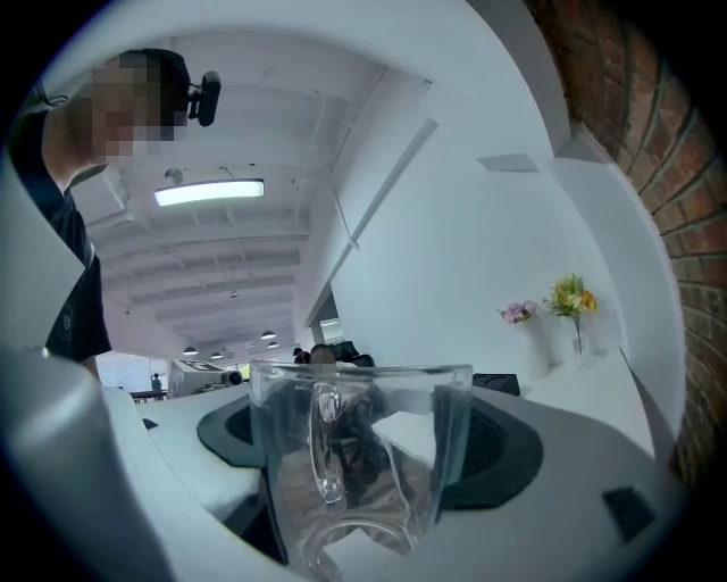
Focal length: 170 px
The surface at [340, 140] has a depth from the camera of 1.50 meters.
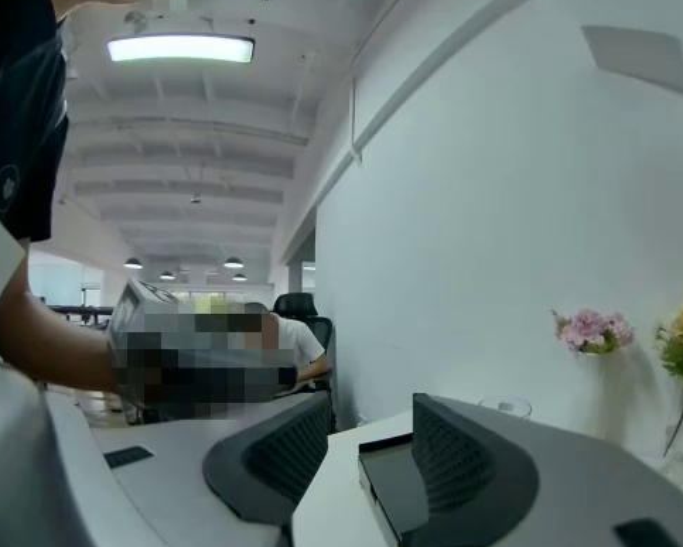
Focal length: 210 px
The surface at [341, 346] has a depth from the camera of 1.44 meters.
